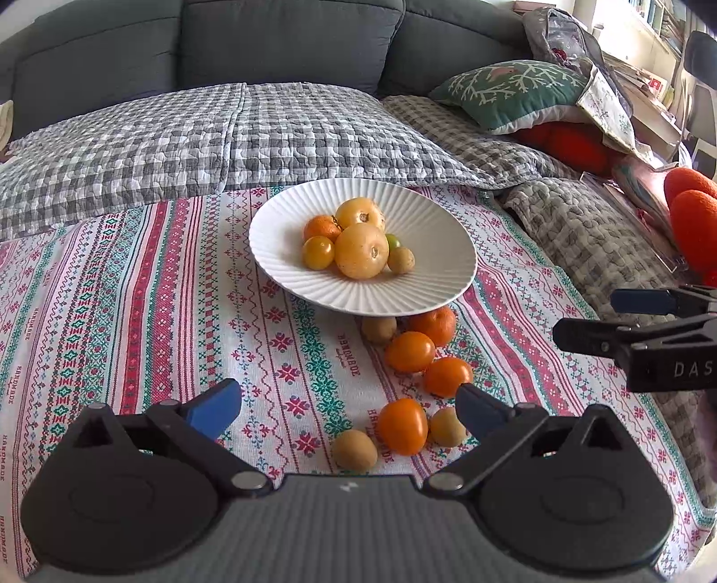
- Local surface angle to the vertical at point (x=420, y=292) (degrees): 61 deg
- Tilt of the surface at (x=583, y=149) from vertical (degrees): 17 deg
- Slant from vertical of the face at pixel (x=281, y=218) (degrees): 64 deg
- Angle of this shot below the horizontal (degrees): 45 deg
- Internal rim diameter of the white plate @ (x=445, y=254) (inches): 8 inches
